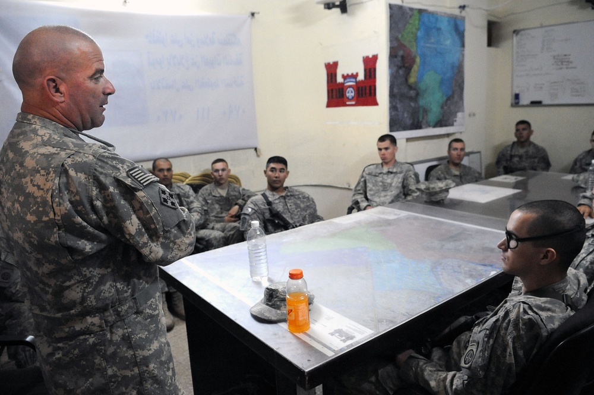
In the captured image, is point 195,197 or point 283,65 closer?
point 195,197

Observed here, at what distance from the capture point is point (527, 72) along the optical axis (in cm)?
463

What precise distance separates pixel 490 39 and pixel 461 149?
1780 millimetres

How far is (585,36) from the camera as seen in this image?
412 centimetres

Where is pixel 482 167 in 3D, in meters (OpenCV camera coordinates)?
(2.16, -0.35, 4.92)

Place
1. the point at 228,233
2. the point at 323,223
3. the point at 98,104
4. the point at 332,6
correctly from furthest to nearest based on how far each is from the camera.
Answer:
the point at 332,6, the point at 228,233, the point at 323,223, the point at 98,104

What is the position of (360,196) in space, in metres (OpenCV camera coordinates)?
(0.53, -0.01, 3.46)

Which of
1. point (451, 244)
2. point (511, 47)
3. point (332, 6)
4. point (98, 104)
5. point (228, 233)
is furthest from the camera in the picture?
point (511, 47)

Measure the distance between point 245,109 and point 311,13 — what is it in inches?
44.4

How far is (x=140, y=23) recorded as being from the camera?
323 centimetres

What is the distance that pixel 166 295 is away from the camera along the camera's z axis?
2.91m

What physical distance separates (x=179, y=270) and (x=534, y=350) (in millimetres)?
1223

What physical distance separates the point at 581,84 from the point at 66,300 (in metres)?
4.90

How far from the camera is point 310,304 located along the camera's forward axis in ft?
4.22

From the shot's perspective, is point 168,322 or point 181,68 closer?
point 168,322

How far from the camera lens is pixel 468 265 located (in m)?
1.59

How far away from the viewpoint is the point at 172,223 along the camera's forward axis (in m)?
1.04

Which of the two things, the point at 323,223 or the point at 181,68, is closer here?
the point at 323,223

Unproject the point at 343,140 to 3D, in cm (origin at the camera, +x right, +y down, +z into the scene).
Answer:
(45, -56, 413)

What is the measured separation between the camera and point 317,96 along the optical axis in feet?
13.8

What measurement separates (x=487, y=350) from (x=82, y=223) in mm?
1035

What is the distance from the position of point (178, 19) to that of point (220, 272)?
8.43 ft

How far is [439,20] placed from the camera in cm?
398
